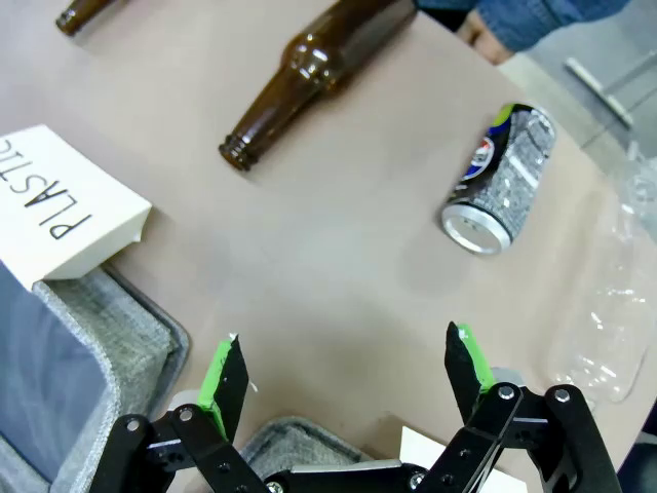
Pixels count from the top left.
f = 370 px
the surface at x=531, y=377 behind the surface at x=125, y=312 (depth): 67 millimeters
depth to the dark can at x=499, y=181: 228 millimeters
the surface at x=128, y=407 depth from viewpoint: 149 millimeters
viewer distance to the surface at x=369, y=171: 265 millimeters
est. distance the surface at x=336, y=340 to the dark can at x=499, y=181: 154 millimeters
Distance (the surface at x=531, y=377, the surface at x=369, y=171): 211 millimeters
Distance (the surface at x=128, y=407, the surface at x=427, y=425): 204 millimeters
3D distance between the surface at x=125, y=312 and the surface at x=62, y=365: 92 millimeters
